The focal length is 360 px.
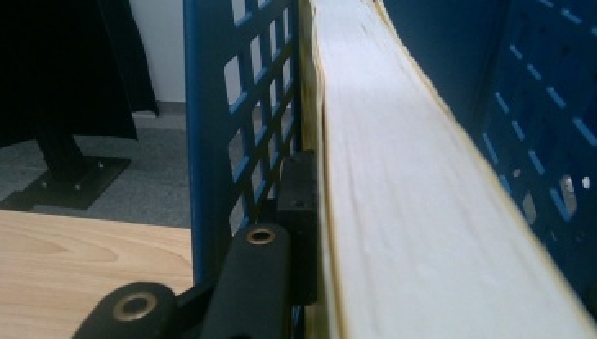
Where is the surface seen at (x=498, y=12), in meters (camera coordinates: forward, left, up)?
(0.132, -0.077, 0.061)

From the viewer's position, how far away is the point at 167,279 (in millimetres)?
296

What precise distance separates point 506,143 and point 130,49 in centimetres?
187.1

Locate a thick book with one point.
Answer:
[391, 166]

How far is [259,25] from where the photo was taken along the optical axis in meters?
0.102

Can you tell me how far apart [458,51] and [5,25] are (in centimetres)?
138.8

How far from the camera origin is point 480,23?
13.6cm

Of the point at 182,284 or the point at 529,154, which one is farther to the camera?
the point at 182,284

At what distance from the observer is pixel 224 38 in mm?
80

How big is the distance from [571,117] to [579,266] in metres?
0.036

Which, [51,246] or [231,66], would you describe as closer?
[51,246]

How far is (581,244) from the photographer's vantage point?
2.73 inches

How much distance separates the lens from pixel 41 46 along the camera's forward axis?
45.57 inches

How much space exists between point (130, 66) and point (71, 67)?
552 mm

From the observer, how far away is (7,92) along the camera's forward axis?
1222 millimetres

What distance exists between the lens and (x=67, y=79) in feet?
3.997

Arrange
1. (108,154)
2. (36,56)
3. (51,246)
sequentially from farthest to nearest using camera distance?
(108,154) > (36,56) > (51,246)

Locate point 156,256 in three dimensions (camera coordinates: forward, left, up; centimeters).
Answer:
(31.6, 12.3, -7.5)
